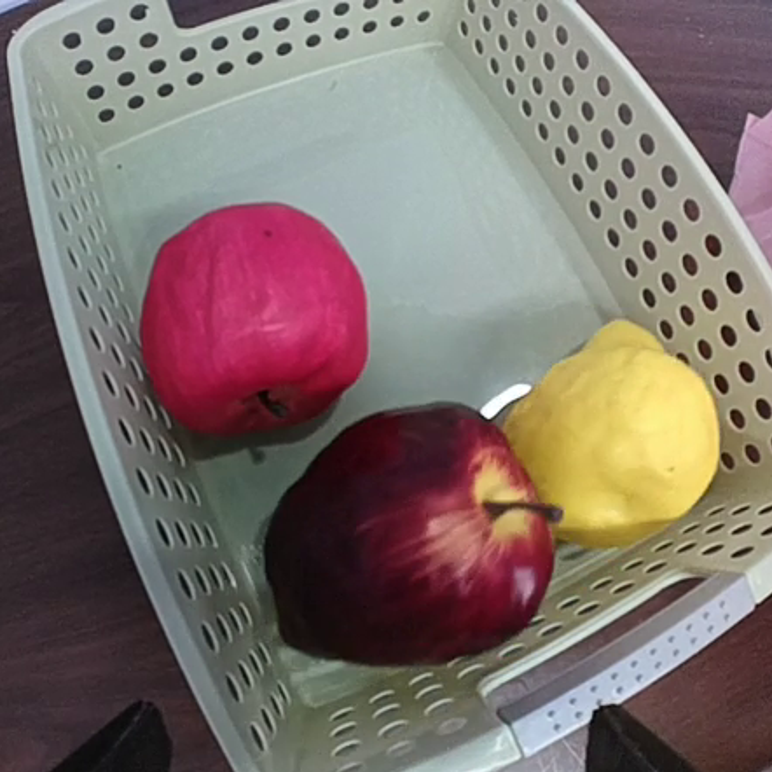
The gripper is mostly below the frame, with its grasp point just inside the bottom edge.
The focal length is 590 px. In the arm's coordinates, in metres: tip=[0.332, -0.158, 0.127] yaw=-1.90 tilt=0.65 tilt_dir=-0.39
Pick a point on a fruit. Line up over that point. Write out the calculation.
Fruit: pixel (254, 330)
Spot straight below the gripper: (361, 649)
Gap right in the image ≈ -0.032 m
Gap up in the image ≈ 0.094 m
Image right, in the arm's axes = (cos(yaw), sin(yaw)) = (cos(-1.90), sin(-1.90)) = (-0.323, -0.946)
Image up, in the arm's axes = (-sin(yaw), cos(yaw)) = (0.946, -0.323)
Move = gap right × image right + gap up × image up = -0.032 × (-0.323, -0.946) + 0.094 × (0.946, -0.323) = (0.099, 0.000) m
New position = tip + move = (0.332, -0.158) + (0.099, 0.000) = (0.431, -0.158) m
Length of the move = √(0.099² + 0.000²) = 0.099 m
Already lined up (within 0.02 m)? 0.099 ≥ 0.02, so no
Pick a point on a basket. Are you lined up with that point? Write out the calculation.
Basket: pixel (517, 199)
Spot straight below the gripper: (361, 649)
Gap right in the image ≈ 0.069 m
Gap up in the image ≈ 0.192 m
Image right, in the arm's axes = (cos(yaw), sin(yaw)) = (cos(-1.90), sin(-1.90)) = (-0.323, -0.946)
Image up, in the arm's axes = (-sin(yaw), cos(yaw)) = (0.946, -0.323)
Move = gap right × image right + gap up × image up = 0.069 × (-0.323, -0.946) + 0.192 × (0.946, -0.323) = (0.159, -0.127) m
New position = tip + move = (0.332, -0.158) + (0.159, -0.127) = (0.491, -0.285) m
Length of the move = √(0.159² + (-0.127)²) = 0.203 m
Lined up (within 0.02 m)? 0.203 ≥ 0.02, so no
